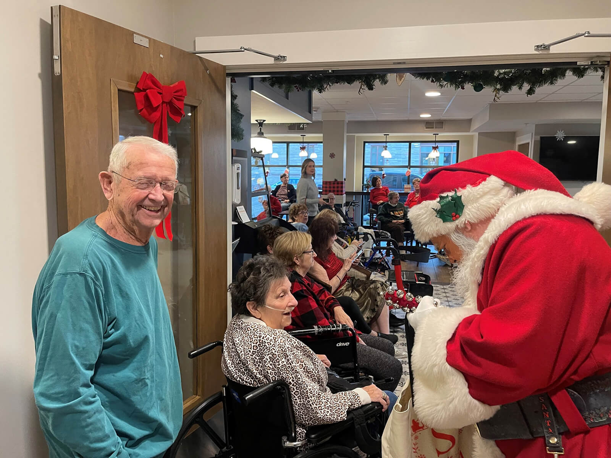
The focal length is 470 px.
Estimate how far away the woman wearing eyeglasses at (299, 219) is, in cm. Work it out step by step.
Edge pixels: (299, 203), (299, 231)
Physical size ≈ 31.0 cm
Size in the image = 231 - 203 = 28 px
Depth = focal length × physical size / size in the image = 470 × 31.0 / 28 = 520.4 cm
